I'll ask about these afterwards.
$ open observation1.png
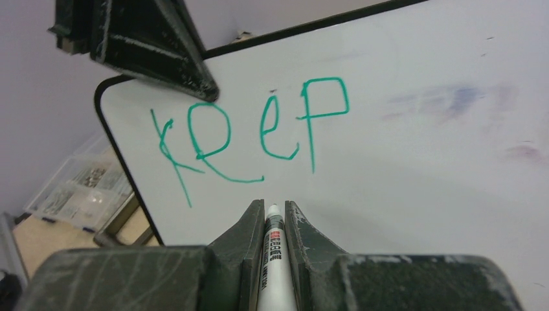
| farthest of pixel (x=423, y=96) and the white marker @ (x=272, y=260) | Pixel (x=423, y=96). |
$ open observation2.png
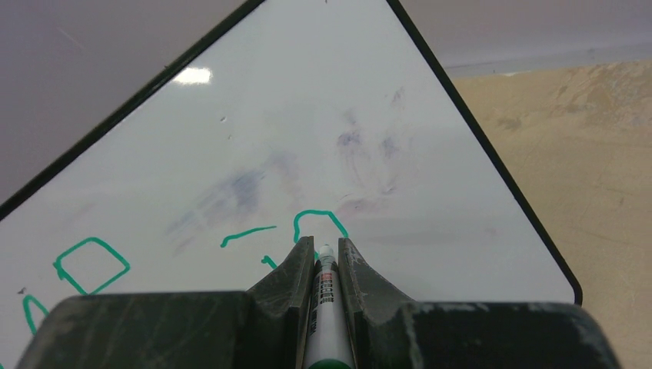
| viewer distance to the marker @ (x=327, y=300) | 96 millimeters. |
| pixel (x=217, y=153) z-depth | 178 millimeters. |
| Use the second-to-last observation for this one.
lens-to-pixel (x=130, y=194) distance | 510 millimeters. |
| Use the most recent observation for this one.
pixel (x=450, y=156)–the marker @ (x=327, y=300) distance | 127 millimeters. |
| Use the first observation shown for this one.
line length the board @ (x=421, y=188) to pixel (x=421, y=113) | 64 millimeters. |
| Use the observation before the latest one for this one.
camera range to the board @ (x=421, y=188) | 232 millimeters. |
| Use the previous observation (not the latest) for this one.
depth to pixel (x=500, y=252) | 240 millimeters. |
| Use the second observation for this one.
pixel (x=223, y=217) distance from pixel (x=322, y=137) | 70 millimeters. |
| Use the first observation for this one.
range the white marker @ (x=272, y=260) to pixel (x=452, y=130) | 187 millimeters. |
